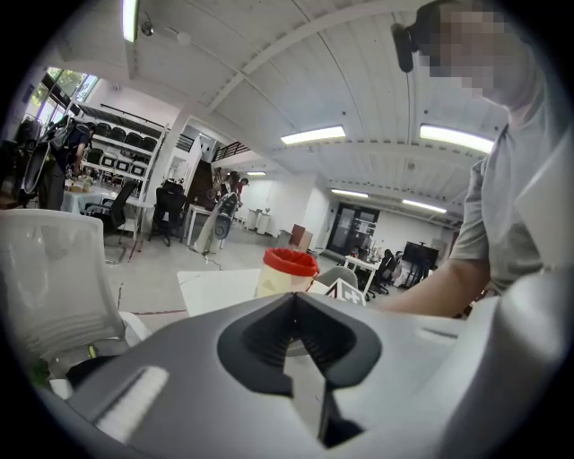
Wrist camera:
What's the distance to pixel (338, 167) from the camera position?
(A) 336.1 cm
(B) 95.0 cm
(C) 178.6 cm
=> (A)
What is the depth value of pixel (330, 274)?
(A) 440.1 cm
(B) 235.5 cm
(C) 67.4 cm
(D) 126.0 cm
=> (D)
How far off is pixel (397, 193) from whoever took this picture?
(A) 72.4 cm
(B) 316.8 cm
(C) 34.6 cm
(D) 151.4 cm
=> (B)
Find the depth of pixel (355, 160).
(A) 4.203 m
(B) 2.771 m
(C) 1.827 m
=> (B)
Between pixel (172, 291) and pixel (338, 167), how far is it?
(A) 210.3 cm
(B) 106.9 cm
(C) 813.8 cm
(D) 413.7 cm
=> (D)
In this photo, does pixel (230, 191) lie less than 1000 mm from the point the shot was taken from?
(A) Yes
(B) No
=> (B)
